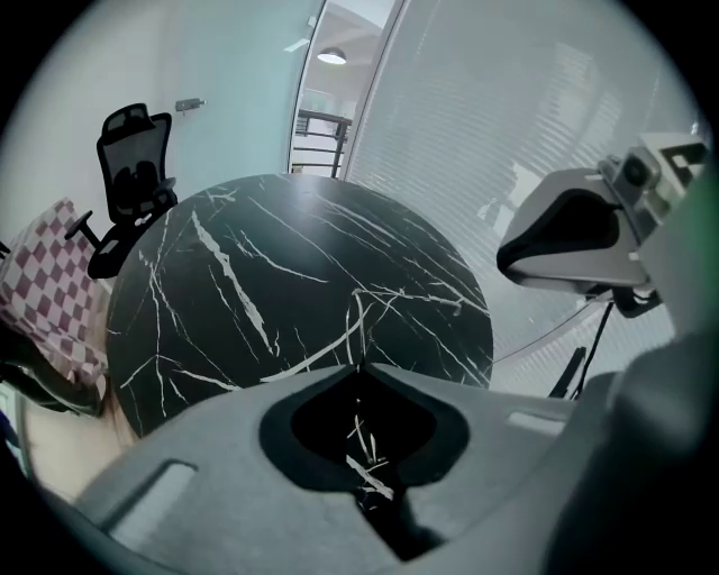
The range from the camera to pixel (x=490, y=181) is 39 centimeters.
The range from the camera to pixel (x=404, y=282) is 31 centimeters.
The range from the camera to pixel (x=457, y=304) is 31 centimeters.
The range from the camera to pixel (x=206, y=259) is 22 centimeters.
The range from the camera to pixel (x=214, y=350) is 15 centimeters.
The range from the camera to pixel (x=482, y=334) is 28 centimeters.
